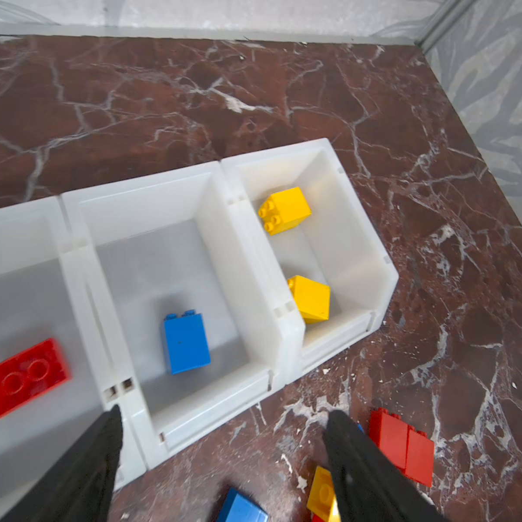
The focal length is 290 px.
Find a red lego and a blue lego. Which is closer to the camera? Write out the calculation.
Red lego: at (24, 377), depth ≈ 20.4 cm
Blue lego: at (186, 344), depth ≈ 23.1 cm
Compare the depths: 20.4 < 23.1
Closer to the camera: red lego
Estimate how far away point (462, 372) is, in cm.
35.0
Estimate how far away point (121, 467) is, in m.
0.18
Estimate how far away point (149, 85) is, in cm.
34.1
